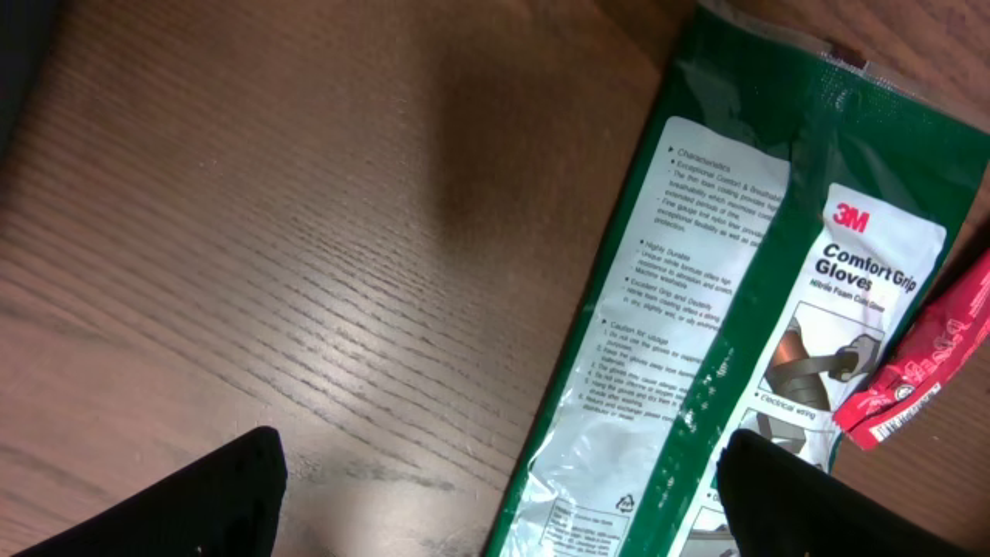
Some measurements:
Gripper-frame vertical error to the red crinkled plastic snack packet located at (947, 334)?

36 millimetres down.

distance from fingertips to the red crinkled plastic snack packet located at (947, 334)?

211 millimetres.

